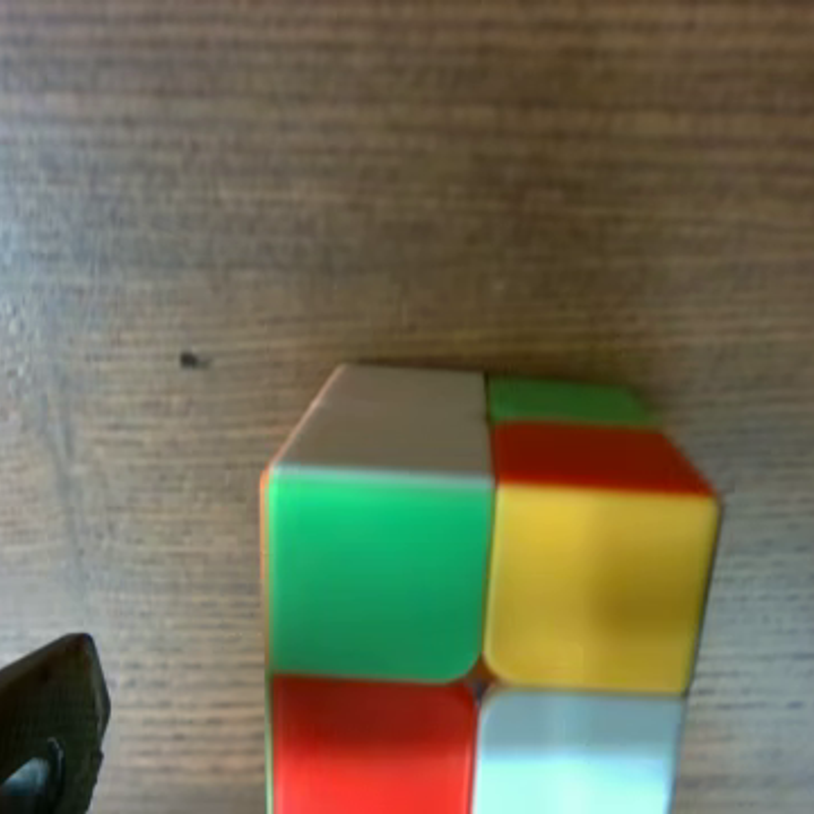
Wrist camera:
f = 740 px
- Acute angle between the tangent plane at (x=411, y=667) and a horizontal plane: 0 degrees
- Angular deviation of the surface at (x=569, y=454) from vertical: 1 degree
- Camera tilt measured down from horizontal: 74 degrees
